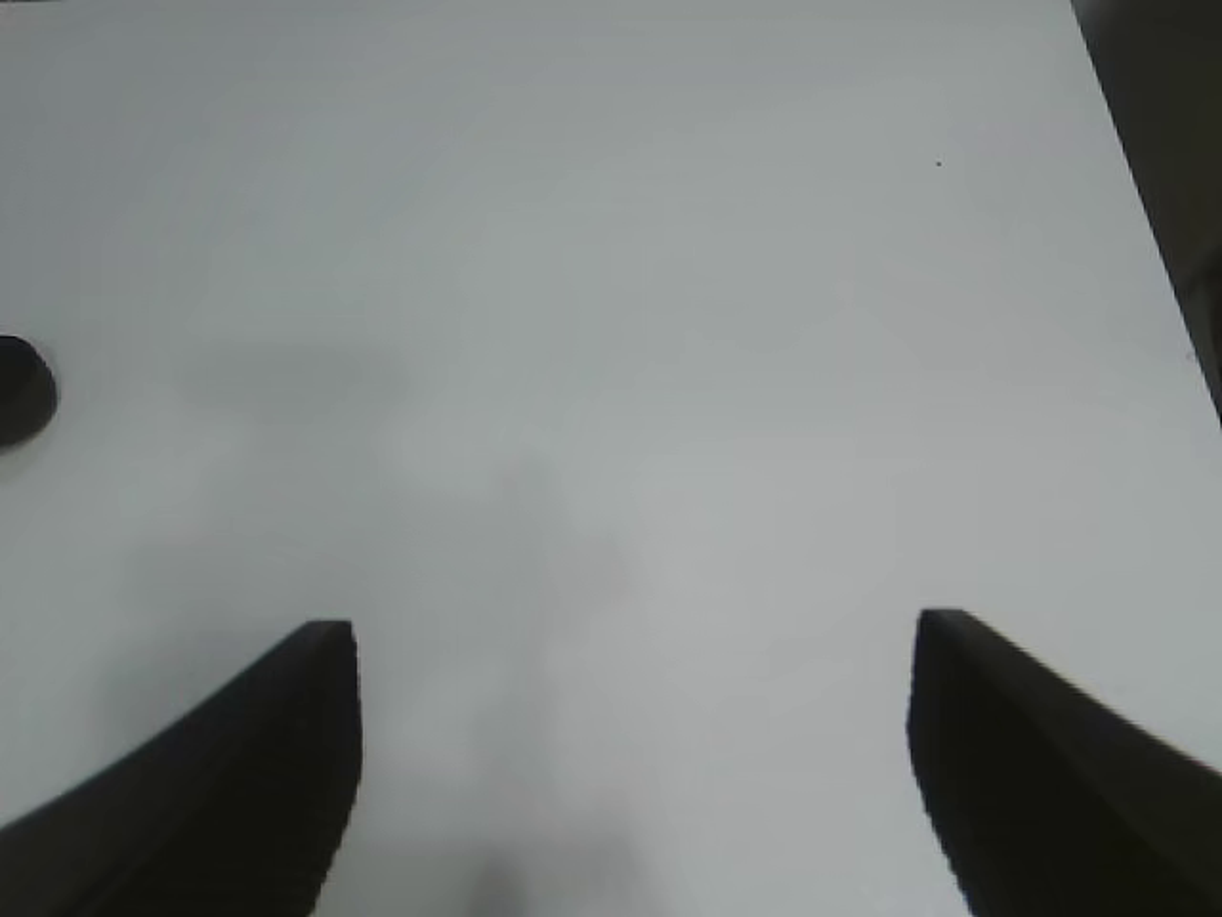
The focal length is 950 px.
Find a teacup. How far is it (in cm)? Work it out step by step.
Location: (23, 392)
Endpoints: (29, 342), (29, 440)
Apparent span = 440 - 342 = 98 px
Actual span ≈ 3.9 cm
Depth = focal length · actual span / apparent span = 950 · 3.9 / 98 = 37.8 cm
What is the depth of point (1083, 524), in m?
0.37
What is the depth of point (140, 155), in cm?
46.7
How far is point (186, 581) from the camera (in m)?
0.35
